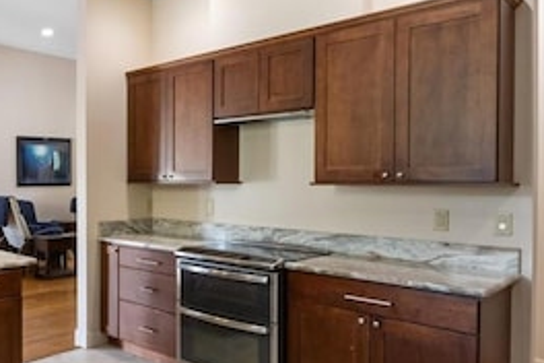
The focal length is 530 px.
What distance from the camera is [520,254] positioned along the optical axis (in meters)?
3.28

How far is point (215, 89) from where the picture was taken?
397 cm

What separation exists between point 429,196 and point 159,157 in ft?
6.48

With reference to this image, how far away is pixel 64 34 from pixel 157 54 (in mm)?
3117

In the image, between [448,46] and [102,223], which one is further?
[102,223]

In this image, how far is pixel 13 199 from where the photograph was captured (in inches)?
273

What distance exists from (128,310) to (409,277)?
214cm

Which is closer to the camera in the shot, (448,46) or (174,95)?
(448,46)

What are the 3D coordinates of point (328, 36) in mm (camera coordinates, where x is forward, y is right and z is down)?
(3475, 288, -888)

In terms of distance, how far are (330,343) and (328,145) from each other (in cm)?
117

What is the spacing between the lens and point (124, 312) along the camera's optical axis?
13.3ft

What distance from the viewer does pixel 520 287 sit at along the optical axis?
10.7ft

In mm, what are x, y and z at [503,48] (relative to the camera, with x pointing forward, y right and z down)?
(3078, 1069, -660)

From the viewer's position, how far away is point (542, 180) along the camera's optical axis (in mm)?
4330

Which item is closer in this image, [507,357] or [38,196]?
[507,357]

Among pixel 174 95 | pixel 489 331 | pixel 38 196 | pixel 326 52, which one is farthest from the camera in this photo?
pixel 38 196

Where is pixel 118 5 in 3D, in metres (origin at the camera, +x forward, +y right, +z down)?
(4.49, -1.36, -1.56)

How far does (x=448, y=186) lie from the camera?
341cm

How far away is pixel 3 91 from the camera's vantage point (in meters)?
7.41

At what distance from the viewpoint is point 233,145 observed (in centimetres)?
423

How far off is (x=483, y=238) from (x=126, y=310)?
8.04 feet

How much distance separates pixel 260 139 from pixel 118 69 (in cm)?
142

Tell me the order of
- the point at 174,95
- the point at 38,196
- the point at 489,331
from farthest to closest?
the point at 38,196, the point at 174,95, the point at 489,331
